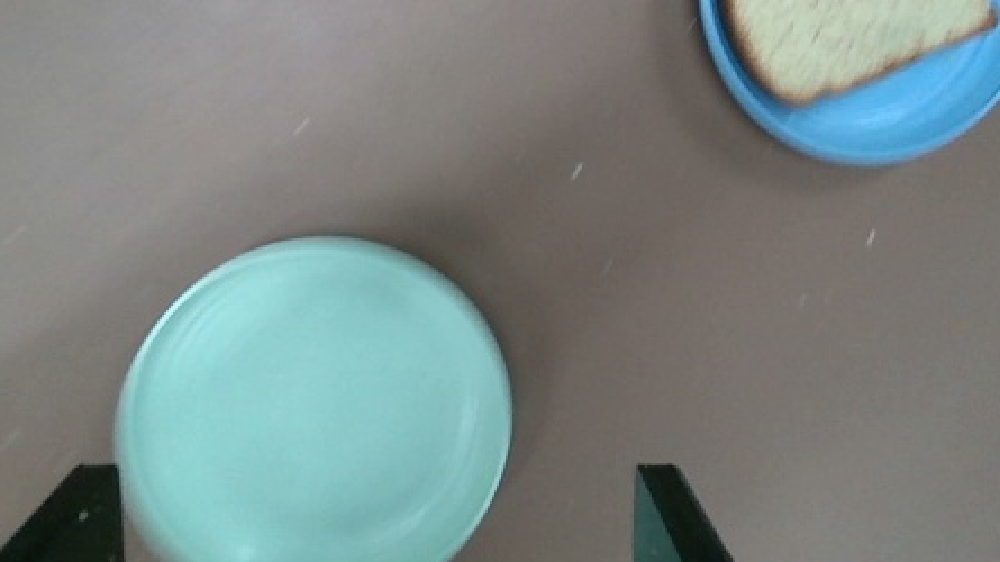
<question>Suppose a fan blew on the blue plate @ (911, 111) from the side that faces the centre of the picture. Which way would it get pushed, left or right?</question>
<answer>right</answer>
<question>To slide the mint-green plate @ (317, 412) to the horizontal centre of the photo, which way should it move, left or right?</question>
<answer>right</answer>
